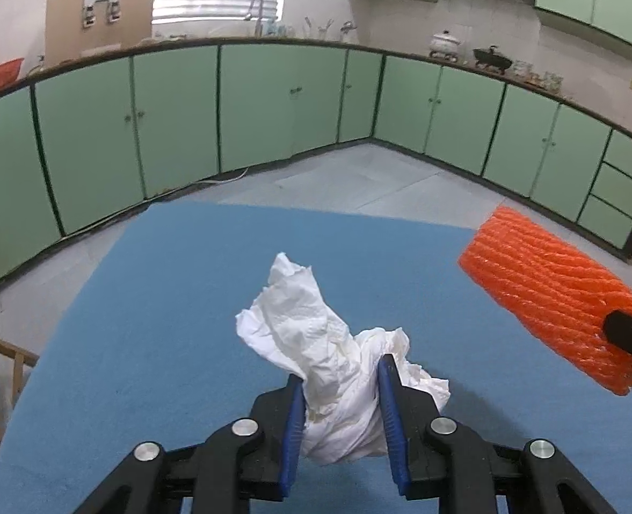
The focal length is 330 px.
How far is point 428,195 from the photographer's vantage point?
172.6 centimetres

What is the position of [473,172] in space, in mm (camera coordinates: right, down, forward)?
(1050, -586, 1994)

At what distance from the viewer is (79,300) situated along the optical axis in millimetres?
265

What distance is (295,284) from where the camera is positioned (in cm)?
11.9

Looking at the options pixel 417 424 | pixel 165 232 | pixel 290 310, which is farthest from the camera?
pixel 165 232

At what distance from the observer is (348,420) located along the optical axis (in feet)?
0.34

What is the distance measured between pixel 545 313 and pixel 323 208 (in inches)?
54.60

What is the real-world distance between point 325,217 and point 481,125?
1.93m

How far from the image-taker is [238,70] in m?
1.40

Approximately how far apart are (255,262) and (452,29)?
2751mm

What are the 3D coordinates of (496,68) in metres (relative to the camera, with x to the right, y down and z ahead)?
(1.206, -1.342, 1.751)

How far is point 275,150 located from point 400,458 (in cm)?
191.6

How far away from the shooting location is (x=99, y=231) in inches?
50.21

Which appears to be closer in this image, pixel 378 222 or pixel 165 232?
pixel 165 232

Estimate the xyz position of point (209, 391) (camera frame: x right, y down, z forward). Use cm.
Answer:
(-7.7, 9.3, 20.9)

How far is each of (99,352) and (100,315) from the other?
44mm

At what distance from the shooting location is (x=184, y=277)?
12.00 inches

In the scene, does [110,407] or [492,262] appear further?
[110,407]

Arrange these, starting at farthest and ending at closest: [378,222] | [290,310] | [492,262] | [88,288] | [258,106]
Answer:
[258,106] > [378,222] > [88,288] > [492,262] > [290,310]

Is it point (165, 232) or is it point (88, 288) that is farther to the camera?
point (165, 232)

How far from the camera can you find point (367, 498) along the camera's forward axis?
0.15 meters

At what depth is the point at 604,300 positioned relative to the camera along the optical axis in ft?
0.41

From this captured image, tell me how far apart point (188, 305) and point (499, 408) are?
0.27m
